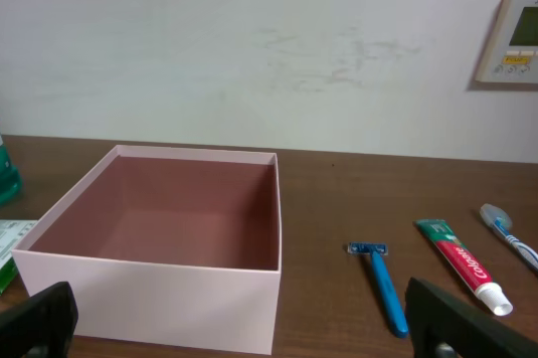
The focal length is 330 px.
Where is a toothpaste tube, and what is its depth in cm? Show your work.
Pixel: (434, 229)
Edges: (427, 219), (507, 314)
Span in the image = √((507 − 427)² + (314 − 219)²) = 124 px
True span ≈ 13.8 cm
Distance = focal length × true span / span in the image = 330 × 13.8 / 124 = 36.7 cm
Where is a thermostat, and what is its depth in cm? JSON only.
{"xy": [520, 55], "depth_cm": 49.5}
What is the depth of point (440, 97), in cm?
55.4
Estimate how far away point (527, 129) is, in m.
0.57
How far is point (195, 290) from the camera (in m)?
0.23
